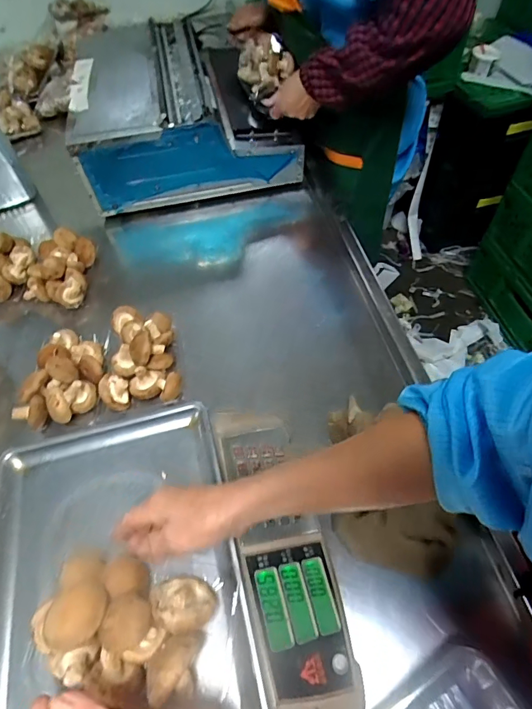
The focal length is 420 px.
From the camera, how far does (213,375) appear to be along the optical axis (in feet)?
2.188

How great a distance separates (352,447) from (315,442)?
252mm

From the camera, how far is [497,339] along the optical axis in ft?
4.974

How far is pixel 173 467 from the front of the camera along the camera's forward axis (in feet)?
1.573

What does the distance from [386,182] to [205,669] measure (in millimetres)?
931

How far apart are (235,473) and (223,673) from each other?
18.9 centimetres

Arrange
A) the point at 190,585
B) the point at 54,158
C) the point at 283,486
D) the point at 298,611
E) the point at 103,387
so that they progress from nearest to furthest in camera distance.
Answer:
the point at 283,486 < the point at 190,585 < the point at 298,611 < the point at 103,387 < the point at 54,158

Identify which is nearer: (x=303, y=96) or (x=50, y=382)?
(x=50, y=382)

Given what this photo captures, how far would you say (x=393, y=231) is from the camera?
6.136 ft

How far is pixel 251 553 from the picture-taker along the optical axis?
0.454 meters

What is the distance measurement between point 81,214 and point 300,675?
96.7 centimetres

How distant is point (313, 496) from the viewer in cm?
36.1

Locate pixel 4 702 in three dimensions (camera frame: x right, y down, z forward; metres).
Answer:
(-0.227, 0.302, 0.367)

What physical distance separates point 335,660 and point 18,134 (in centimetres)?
123.9

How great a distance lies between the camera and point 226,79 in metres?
1.013

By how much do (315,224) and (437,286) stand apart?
3.219 feet

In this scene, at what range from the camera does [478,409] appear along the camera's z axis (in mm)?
312

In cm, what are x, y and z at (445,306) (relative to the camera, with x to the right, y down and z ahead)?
(69.0, -18.6, 163.1)

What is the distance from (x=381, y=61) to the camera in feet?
2.093

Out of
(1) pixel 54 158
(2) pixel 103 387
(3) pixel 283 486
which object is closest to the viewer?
(3) pixel 283 486

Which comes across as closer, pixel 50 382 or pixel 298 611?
pixel 298 611

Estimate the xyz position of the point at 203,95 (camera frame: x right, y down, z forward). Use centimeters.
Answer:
(-12.1, -50.2, 82.1)
